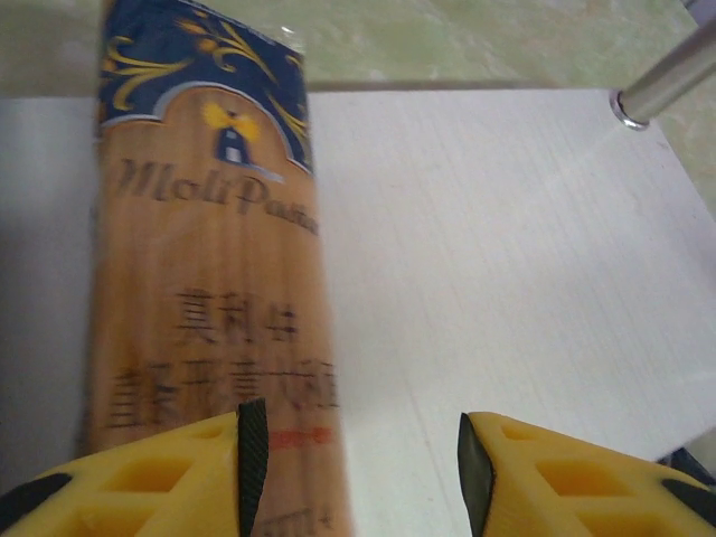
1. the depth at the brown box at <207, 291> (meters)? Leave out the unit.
0.124
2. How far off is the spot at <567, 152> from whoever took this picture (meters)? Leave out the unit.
0.246
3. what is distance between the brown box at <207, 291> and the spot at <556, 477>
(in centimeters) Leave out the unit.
9.6
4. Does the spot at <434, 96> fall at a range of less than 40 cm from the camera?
Yes.
